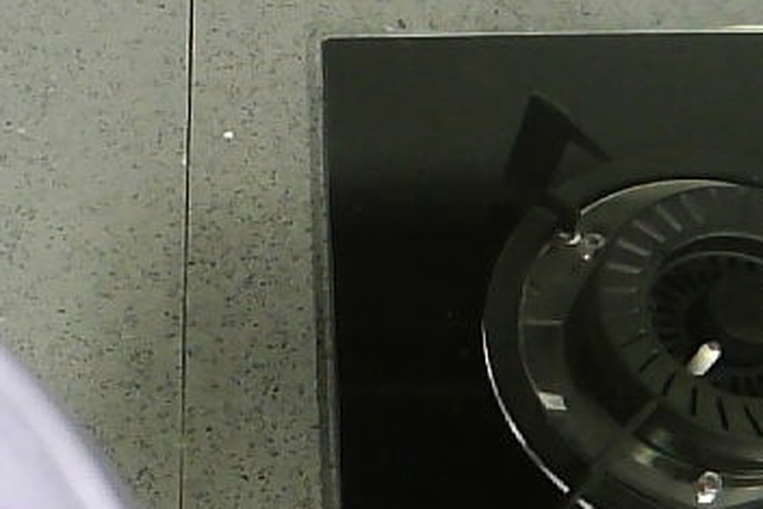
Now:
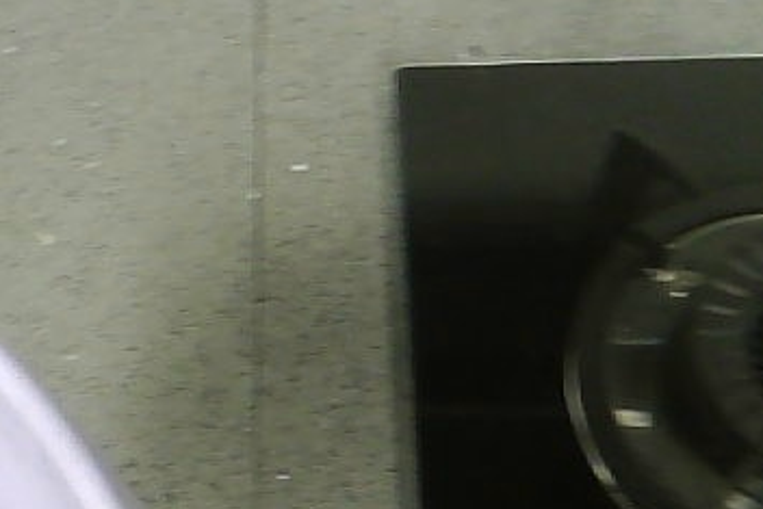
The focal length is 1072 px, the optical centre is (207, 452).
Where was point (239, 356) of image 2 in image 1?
[168, 318]
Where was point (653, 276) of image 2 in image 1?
[564, 239]
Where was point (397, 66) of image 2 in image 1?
[325, 37]
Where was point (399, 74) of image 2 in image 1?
[327, 45]
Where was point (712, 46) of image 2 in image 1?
[624, 22]
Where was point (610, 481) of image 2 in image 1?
[520, 437]
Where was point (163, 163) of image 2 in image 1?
[94, 129]
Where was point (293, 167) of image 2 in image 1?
[223, 135]
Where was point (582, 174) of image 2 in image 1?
[498, 143]
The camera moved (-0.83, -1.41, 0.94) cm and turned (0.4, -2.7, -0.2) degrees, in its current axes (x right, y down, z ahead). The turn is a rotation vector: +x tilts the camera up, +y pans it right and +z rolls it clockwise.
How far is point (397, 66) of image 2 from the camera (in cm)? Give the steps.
In image 1: (325, 37)
Lens distortion: small
Without the rotation = (325, 37) rotated by (-0.4, 2.7, 0.2) degrees = (377, 43)
Shift in y = 43 - 66 = -23 px
Pixels from centre = 43 - 452 = -409 px
Depth = (focal length × move down - pixels from centre × move ahead) / shift = (1072 × (-1.41) - (-409) × 0.94) / (-23) = (-1511.52 - (-384.46)) / (-23) = -1127.06 / (-23) = 49.0 cm
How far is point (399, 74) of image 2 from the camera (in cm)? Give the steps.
In image 1: (327, 45)
Lens distortion: small
Without the rotation = (327, 45) rotated by (-0.4, 2.7, 0.2) degrees = (379, 51)
Shift in y = 51 - 74 = -23 px
Pixels from centre = 51 - 452 = -401 px
Depth = (focal length × move down - pixels from centre × move ahead) / shift = (1072 × (-1.41) - (-401) × 0.94) / (-23) = (-1511.52 - (-376.94)) / (-23) = -1134.58 / (-23) = 49.3 cm
